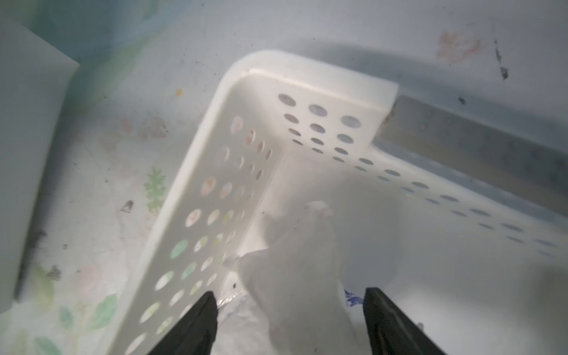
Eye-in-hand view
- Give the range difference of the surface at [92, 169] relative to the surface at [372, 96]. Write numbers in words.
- Twelve centimetres
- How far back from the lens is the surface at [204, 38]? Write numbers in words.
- Eighteen centimetres
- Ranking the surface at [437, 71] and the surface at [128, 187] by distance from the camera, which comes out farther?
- The surface at [128, 187]
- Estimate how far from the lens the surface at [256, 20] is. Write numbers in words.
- Eighteen centimetres
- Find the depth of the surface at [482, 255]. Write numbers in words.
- Thirteen centimetres
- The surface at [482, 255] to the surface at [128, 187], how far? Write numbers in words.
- Twenty-eight centimetres
